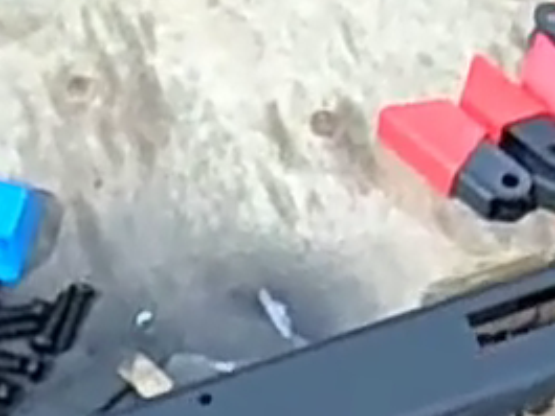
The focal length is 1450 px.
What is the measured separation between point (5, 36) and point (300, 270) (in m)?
0.223

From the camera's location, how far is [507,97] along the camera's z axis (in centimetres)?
77.6

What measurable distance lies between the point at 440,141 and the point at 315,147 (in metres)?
0.070

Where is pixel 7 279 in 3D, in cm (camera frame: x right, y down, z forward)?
(-13.3, 3.6, 73.0)

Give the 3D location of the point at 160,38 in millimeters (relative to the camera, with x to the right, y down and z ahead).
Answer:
(-65, -95, 831)

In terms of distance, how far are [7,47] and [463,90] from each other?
25.4 centimetres

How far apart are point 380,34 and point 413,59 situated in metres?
0.025

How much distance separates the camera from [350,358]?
34.5 centimetres

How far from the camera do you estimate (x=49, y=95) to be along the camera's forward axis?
0.806m

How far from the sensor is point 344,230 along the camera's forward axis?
0.756m

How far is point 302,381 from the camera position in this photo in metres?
0.342

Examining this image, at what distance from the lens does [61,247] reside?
2.452 ft

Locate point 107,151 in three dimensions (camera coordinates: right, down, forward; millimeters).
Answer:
(-89, -30, 785)

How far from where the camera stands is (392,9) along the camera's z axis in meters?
0.843

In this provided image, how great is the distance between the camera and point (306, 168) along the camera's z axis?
781mm

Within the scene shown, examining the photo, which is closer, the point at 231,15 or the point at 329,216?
the point at 329,216

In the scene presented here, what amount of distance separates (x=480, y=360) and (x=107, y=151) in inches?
18.34

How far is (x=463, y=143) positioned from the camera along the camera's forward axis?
76.1 centimetres

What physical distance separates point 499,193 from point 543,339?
0.401 m
